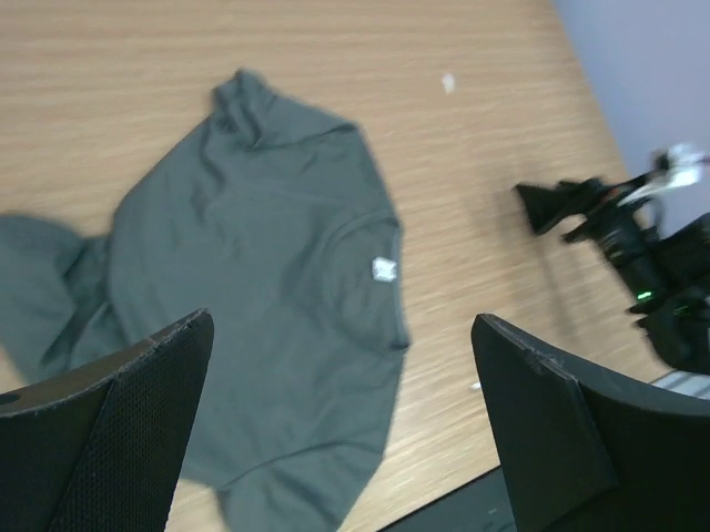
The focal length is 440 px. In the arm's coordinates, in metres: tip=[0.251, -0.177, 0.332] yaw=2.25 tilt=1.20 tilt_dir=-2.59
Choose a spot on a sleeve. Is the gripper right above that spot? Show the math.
Sleeve: pixel (306, 490)
Spot straight below the gripper: (245, 377)
Offset right in the picture ≈ 0.067 m
Offset up in the picture ≈ -0.108 m
Picture right, in the arm's axes = (cos(yaw), sin(yaw)) = (cos(2.25), sin(2.25)) = (-0.628, 0.778)
Picture up, in the arm's axes = (-sin(yaw), cos(yaw)) = (-0.778, -0.628)
Move = offset right × picture right + offset up × picture up = 0.067 × (-0.628, 0.778) + (-0.108) × (-0.778, -0.628) = (0.042, 0.120) m
Goal = tip + move = (0.251, -0.177) + (0.042, 0.120) = (0.293, -0.057) m
Distance to move = √(0.042² + 0.120²) = 0.127 m
Lined up (within 0.02 m)? 0.127 ≥ 0.02, so no
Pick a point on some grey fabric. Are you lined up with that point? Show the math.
Grey fabric: pixel (262, 222)
Spot straight below the gripper: (245, 377)
Offset right in the picture ≈ 0.006 m
Offset up in the picture ≈ 0.168 m
Picture right, in the arm's axes = (cos(yaw), sin(yaw)) = (cos(2.25), sin(2.25)) = (-0.628, 0.778)
Picture up, in the arm's axes = (-sin(yaw), cos(yaw)) = (-0.778, -0.628)
Move = offset right × picture right + offset up × picture up = 0.006 × (-0.628, 0.778) + 0.168 × (-0.778, -0.628) = (-0.134, -0.101) m
Goal = tip + move = (0.251, -0.177) + (-0.134, -0.101) = (0.117, -0.278) m
Distance to move = √((-0.134)² + (-0.101)²) = 0.168 m
Lined up (within 0.02 m)? 0.168 ≥ 0.02, so no
